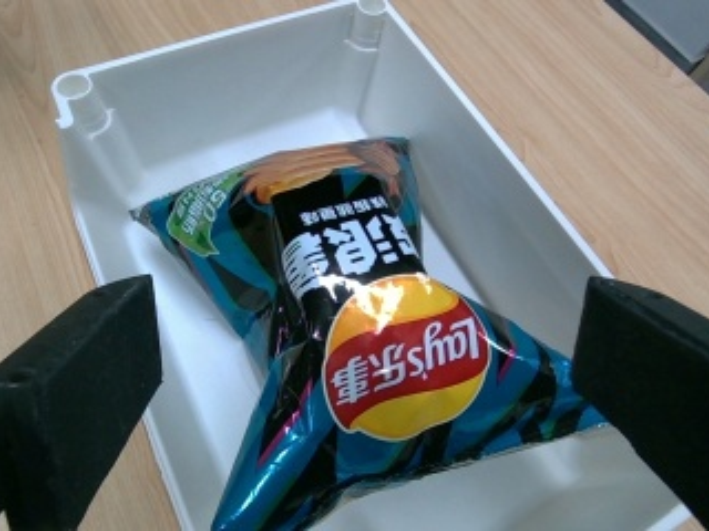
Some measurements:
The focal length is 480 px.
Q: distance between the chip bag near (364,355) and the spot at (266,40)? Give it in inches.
7.8 in
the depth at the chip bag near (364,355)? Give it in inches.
6.2 in
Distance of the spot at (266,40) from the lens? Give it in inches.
10.6 in
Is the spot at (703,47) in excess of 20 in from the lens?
yes
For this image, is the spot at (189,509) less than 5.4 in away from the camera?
no
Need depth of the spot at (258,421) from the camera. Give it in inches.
6.5 in
